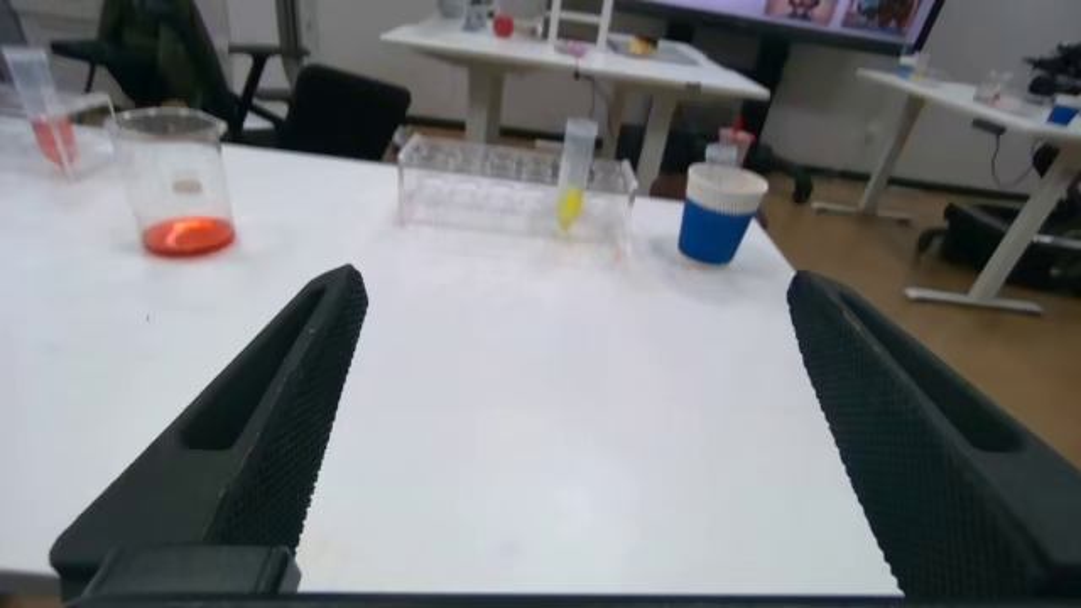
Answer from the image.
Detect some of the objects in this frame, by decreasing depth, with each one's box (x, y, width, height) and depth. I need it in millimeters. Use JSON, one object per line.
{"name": "black office chair", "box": [51, 0, 255, 140], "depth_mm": 2430}
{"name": "white desk", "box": [812, 69, 269, 245], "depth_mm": 2177}
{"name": "glass beaker", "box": [973, 69, 40, 36], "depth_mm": 2101}
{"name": "white desk", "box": [382, 17, 388, 174], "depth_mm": 1604}
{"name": "black office chair", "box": [275, 64, 135, 96], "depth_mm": 1184}
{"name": "blue paper cup", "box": [679, 164, 90, 99], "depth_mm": 530}
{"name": "plastic centrifuge tube", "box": [556, 118, 42, 113], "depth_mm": 526}
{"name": "plastic centrifuge tube", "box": [3, 47, 75, 122], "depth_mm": 524}
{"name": "glass beaker", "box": [108, 108, 127, 149], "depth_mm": 425}
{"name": "white desk", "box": [0, 133, 897, 461], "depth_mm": 366}

